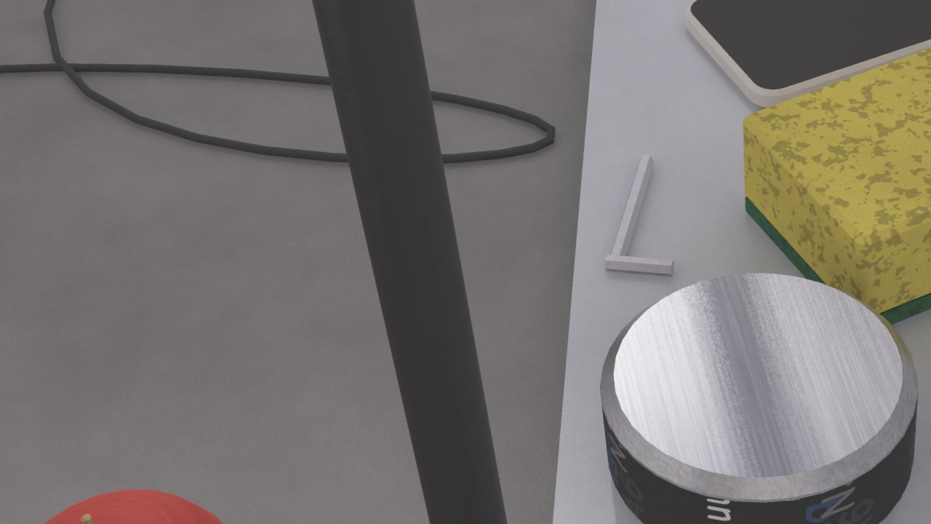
estimated depth of the can at 759,406: 0.45 meters
estimated depth of the point at 645,398: 0.46 meters
estimated depth of the point at 563,28: 0.68 meters
estimated depth of the point at 883,41: 0.61 meters
estimated depth of the point at 676,133: 0.60 meters
estimated depth of the point at 726,450: 0.44 meters
